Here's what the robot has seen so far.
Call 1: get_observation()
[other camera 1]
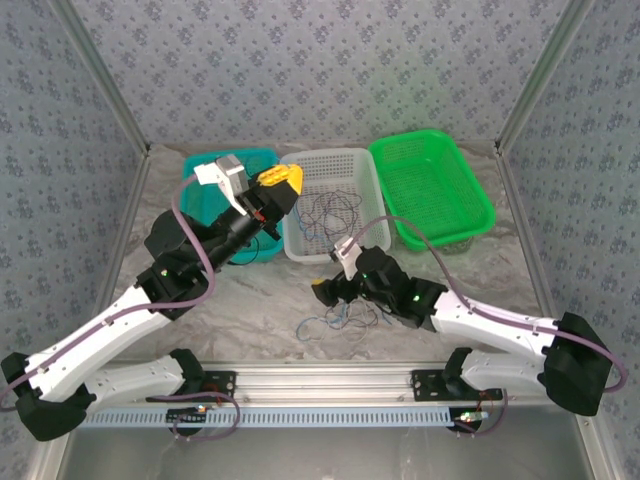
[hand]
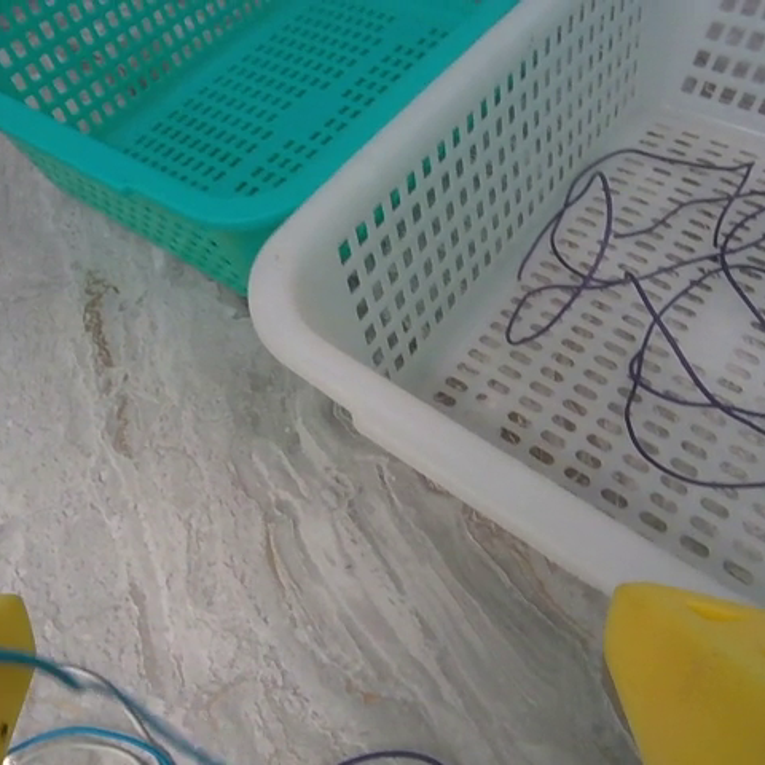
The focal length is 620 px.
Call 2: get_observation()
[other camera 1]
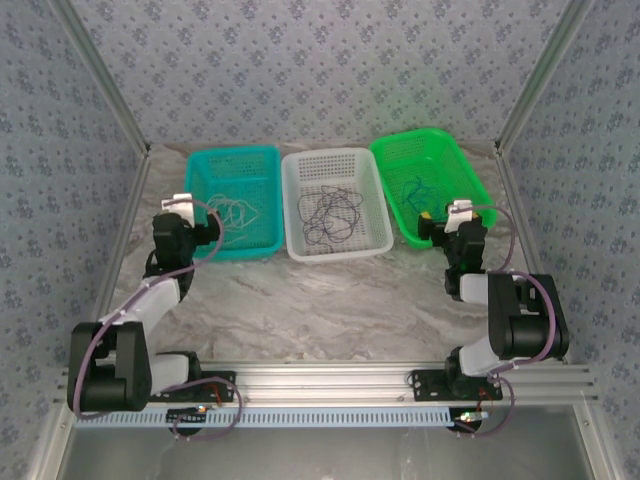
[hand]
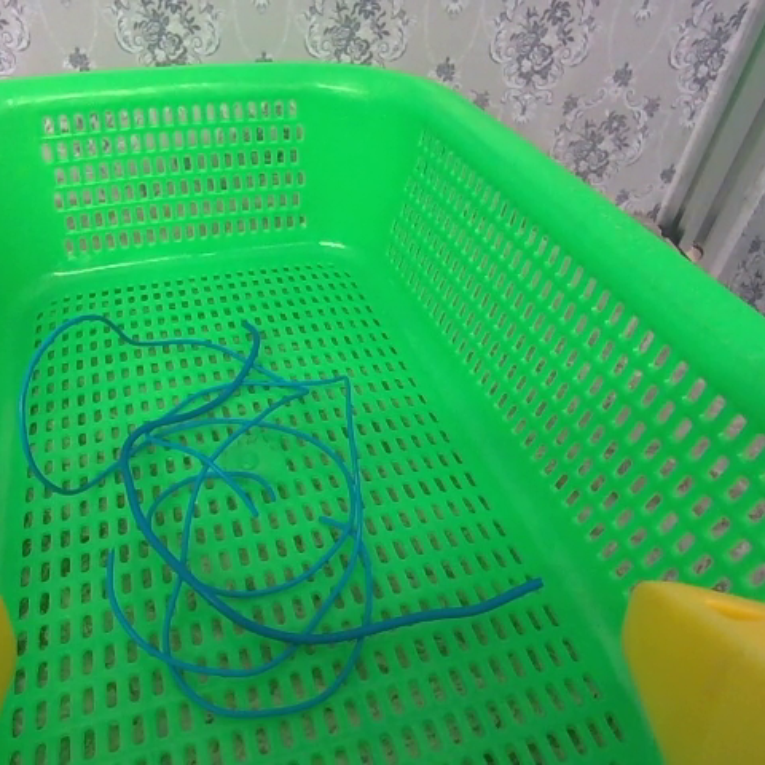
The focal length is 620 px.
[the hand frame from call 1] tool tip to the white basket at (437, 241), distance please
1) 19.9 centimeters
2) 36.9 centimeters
1

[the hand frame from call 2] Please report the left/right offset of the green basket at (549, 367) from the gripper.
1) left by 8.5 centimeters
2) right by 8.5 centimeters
2

